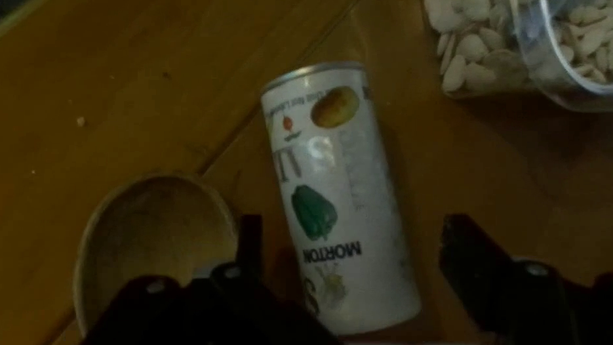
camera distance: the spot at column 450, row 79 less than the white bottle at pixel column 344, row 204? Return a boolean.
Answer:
False
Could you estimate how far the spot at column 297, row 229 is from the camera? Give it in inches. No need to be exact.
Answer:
7 in
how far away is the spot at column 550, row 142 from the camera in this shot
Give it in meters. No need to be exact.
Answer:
0.27 m
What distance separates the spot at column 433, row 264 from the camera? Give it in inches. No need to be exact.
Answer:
9 in
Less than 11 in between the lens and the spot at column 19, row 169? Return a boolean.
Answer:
True
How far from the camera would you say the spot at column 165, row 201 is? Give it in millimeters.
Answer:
159 mm
